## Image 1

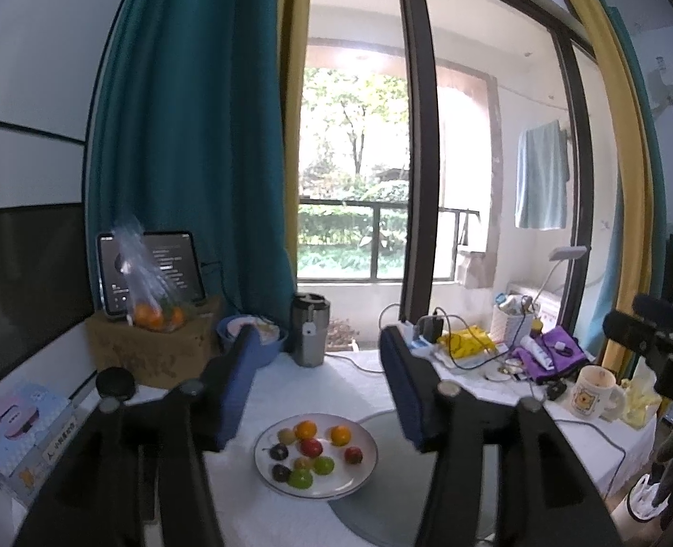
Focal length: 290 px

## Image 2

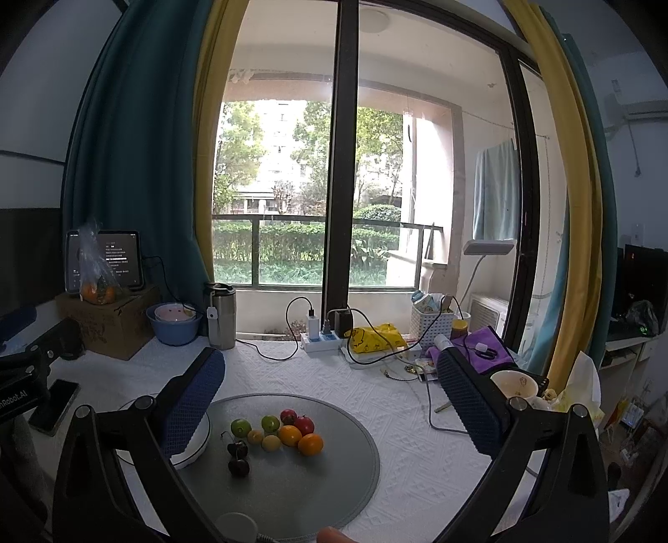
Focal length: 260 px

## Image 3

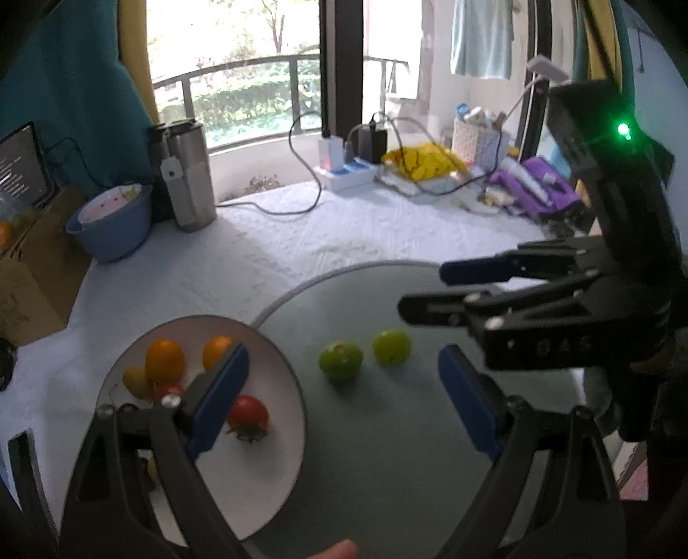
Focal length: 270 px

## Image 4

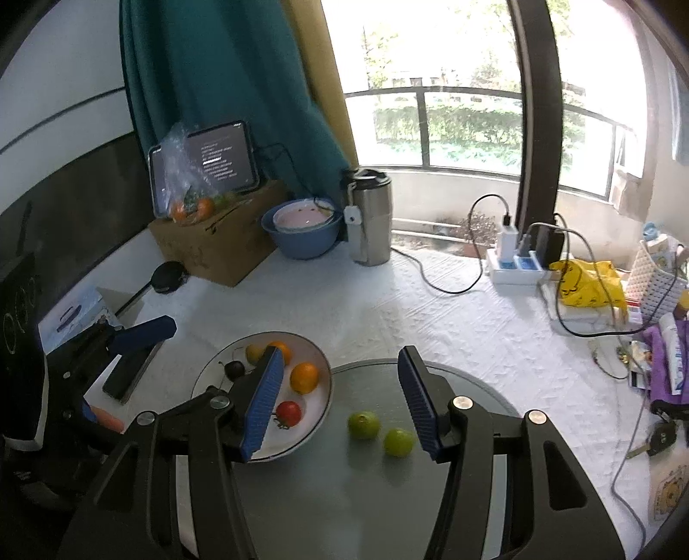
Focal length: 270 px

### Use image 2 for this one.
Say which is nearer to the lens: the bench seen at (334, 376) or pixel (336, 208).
the bench seen at (334, 376)

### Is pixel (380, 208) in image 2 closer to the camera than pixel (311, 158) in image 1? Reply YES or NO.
NO

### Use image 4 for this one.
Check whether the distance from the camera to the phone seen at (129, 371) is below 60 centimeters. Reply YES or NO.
YES

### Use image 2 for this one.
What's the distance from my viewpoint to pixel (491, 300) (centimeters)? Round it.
198 centimeters

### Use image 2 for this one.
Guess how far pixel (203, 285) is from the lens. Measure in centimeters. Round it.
60 centimeters

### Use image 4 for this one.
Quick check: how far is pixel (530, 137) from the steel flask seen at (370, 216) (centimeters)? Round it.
34 centimeters

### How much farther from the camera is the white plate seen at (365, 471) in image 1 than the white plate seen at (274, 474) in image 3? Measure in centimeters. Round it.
21 centimeters

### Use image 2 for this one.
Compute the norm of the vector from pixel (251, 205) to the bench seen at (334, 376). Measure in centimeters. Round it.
172 centimeters

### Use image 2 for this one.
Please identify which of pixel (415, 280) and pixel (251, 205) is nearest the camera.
pixel (251, 205)

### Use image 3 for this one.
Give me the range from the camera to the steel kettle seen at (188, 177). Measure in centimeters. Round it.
29 centimeters

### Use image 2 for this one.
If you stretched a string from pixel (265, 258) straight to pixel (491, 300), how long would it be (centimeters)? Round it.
204 centimeters

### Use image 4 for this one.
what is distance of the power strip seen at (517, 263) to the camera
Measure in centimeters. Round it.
37 centimeters

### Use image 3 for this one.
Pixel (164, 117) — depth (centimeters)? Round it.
121 centimeters

